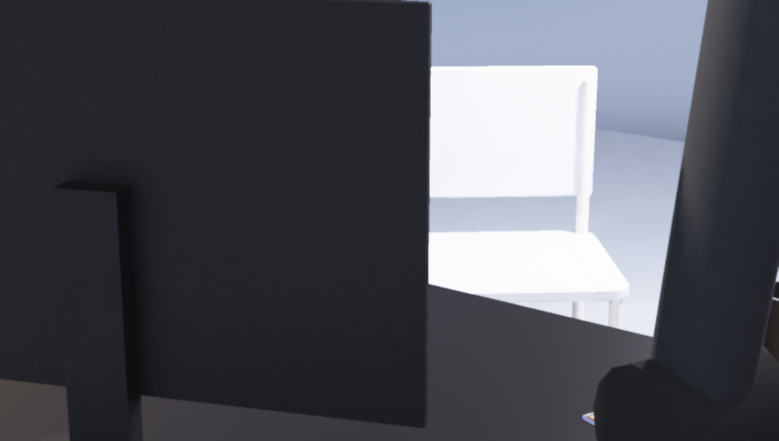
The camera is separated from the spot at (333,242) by 107.8 cm.
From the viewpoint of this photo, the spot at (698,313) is 96.0 cm away.
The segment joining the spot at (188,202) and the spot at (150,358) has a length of 14.3 cm.
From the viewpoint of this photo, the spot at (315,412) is 112.3 cm away.
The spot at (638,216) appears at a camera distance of 503.3 cm.
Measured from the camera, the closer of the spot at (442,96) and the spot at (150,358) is the spot at (150,358).
